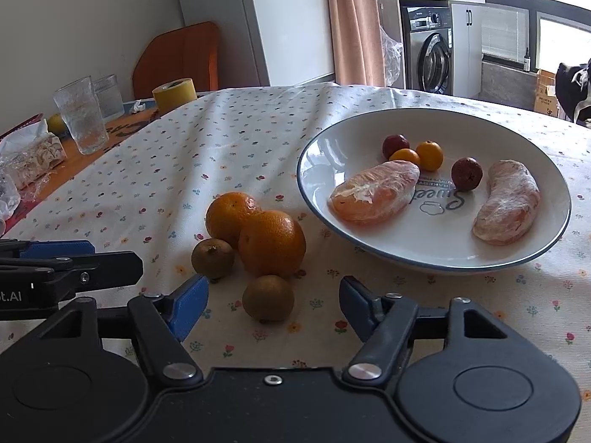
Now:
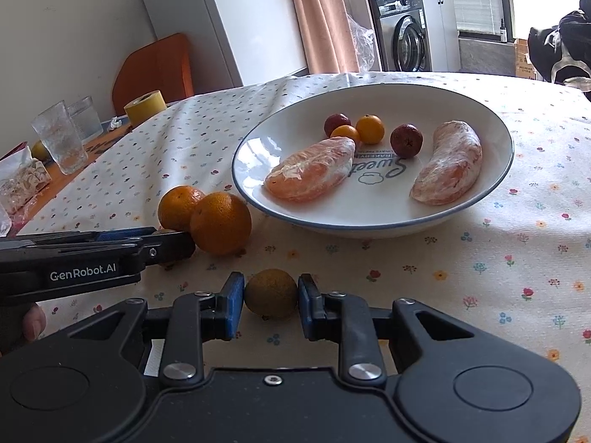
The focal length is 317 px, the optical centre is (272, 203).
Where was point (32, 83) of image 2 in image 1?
[53, 54]
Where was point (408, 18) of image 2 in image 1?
[436, 36]
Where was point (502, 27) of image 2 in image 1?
[526, 56]
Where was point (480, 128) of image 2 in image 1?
[538, 172]
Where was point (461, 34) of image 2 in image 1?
[485, 57]
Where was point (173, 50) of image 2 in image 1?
[201, 38]
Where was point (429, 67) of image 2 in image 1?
[451, 88]
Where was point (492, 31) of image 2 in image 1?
[515, 59]
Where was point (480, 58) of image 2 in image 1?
[501, 84]
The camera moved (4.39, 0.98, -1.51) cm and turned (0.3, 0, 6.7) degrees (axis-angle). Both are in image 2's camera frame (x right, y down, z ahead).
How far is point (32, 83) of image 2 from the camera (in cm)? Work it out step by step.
In image 1: (53, 54)
Lens distortion: too large to triangulate
Estimated depth ≈ 96.7 cm
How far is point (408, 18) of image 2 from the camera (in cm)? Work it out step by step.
In image 1: (436, 36)
Lens distortion: too large to triangulate
Estimated depth ≈ 151.1 cm
